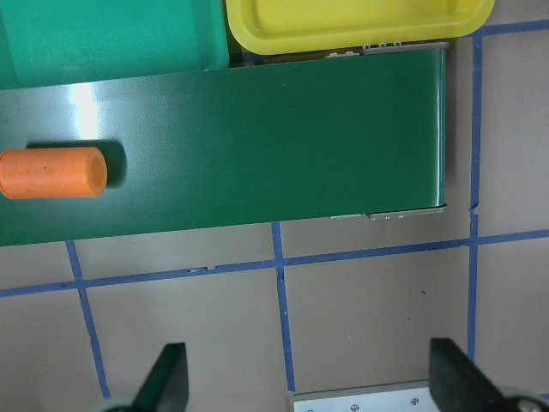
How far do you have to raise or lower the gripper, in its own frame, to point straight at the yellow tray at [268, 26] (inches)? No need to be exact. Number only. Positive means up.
9
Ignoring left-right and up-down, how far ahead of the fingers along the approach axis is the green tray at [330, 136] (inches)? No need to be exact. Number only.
9
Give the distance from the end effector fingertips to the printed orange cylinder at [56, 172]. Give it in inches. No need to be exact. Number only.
12
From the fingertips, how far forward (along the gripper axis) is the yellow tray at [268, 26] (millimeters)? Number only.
283
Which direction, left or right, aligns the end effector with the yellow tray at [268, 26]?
left
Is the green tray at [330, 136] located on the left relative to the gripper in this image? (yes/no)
No.
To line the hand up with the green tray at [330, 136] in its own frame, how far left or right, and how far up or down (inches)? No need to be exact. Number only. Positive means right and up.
(2, 4)
